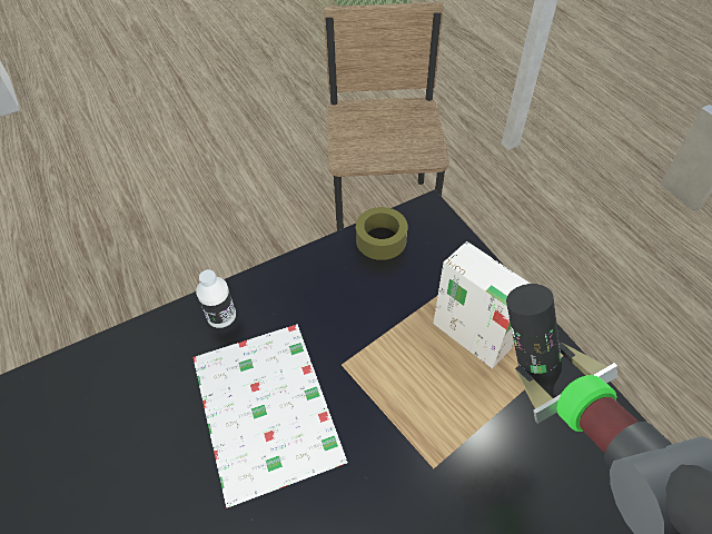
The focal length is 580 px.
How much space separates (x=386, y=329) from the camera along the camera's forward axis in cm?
114.5

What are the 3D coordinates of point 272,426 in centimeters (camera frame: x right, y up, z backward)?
(-14.9, -28.4, -102.6)

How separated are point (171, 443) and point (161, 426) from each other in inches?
1.53

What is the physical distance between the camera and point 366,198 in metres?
2.620

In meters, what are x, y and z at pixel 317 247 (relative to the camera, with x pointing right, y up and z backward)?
(-0.085, 0.043, -1.278)

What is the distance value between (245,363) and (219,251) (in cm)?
140.8

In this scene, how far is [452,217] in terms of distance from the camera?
4.352 feet

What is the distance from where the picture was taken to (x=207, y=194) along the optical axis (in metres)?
2.655

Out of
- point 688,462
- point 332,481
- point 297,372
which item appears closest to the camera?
point 688,462

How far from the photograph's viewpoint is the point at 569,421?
28.83 inches

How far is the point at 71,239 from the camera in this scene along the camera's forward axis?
2.498 metres

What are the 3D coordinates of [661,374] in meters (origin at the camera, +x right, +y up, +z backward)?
(1.090, -0.383, -2.060)

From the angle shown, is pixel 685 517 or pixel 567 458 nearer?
pixel 685 517

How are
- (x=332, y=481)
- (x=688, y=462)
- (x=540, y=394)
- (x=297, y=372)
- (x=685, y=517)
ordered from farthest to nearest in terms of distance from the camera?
(x=297, y=372) > (x=332, y=481) > (x=540, y=394) > (x=688, y=462) > (x=685, y=517)

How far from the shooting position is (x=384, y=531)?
0.917 metres

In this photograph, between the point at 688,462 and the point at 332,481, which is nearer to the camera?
the point at 688,462

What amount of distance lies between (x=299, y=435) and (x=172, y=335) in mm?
336

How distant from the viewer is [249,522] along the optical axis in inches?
36.57

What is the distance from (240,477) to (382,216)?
0.614 m

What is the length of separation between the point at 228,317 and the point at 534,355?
61.1cm

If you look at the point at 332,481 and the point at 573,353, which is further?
the point at 332,481

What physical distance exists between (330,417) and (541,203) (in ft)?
6.115

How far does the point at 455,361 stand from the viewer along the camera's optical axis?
1100mm
